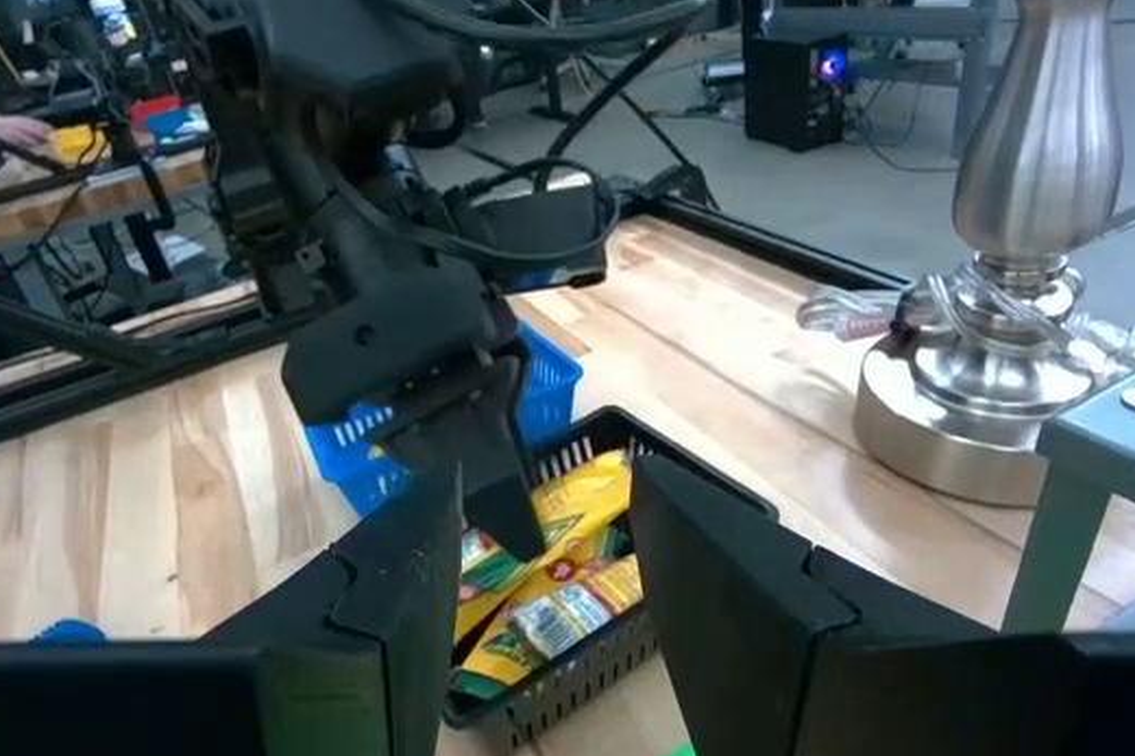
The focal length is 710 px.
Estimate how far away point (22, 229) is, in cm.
140.0
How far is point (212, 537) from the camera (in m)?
0.426
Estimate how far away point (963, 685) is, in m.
0.041
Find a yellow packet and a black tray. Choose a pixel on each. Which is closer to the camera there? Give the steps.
Yellow packet: pixel (563, 617), depth ≈ 28.6 cm
Black tray: pixel (508, 717), depth ≈ 25.8 cm
Depths: 25.8 < 28.6
Closer: black tray
